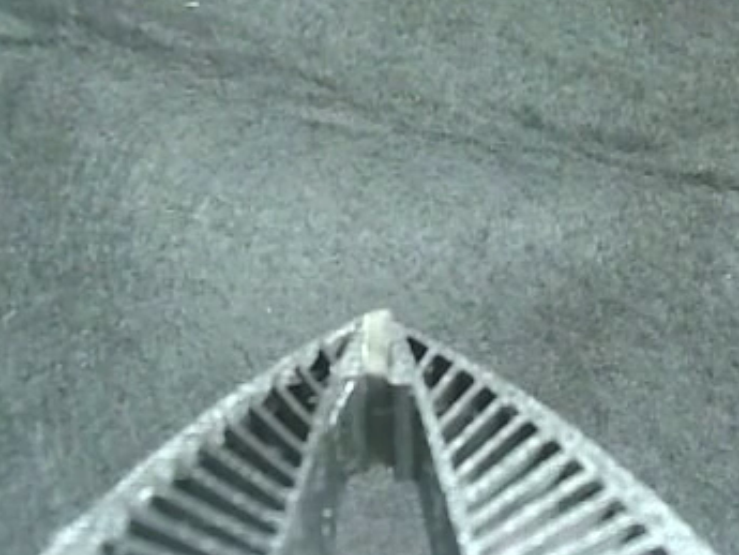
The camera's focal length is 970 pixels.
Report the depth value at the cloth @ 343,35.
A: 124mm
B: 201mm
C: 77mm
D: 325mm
B
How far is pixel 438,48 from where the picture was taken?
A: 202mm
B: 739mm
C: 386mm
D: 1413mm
A
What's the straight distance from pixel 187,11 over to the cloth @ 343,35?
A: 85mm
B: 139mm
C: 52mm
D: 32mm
D
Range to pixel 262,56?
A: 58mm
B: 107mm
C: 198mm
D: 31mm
C
